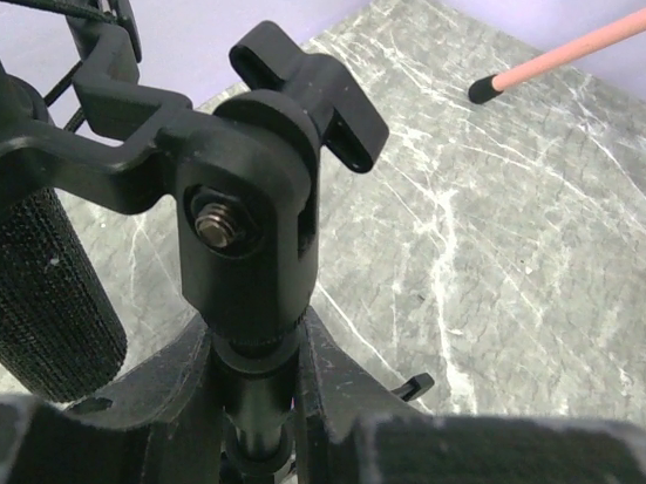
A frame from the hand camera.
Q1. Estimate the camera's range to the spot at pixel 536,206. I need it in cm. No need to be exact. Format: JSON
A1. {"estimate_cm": 39}

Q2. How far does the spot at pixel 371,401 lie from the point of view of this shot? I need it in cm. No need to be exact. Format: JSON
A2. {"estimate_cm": 8}

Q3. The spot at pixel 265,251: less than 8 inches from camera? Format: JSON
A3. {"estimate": true}

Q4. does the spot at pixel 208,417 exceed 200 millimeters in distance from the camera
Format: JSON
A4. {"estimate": false}

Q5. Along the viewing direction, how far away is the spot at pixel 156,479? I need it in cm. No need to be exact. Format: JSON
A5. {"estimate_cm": 6}

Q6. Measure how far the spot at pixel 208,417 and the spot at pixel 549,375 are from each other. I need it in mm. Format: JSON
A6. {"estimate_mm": 258}

